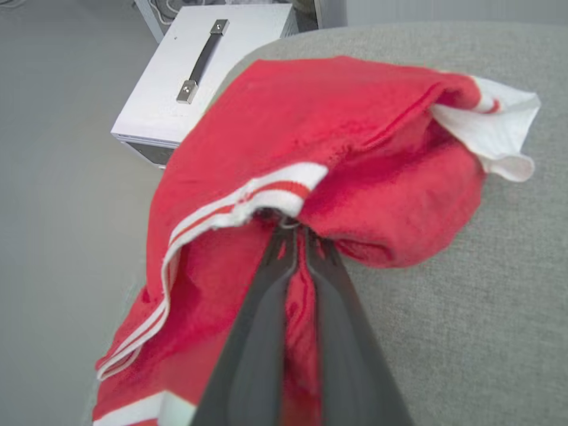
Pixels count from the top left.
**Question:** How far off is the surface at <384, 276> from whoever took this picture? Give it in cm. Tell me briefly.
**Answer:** Relative to the camera, the surface at <384, 276> sits at a depth of 14.1 cm.

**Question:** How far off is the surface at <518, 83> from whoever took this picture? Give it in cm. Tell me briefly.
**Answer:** Relative to the camera, the surface at <518, 83> sits at a depth of 15.8 cm.

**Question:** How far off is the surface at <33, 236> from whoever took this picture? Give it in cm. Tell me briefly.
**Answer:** Relative to the camera, the surface at <33, 236> sits at a depth of 77.1 cm.

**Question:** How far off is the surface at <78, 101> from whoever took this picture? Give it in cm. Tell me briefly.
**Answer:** Relative to the camera, the surface at <78, 101> sits at a depth of 90.4 cm.

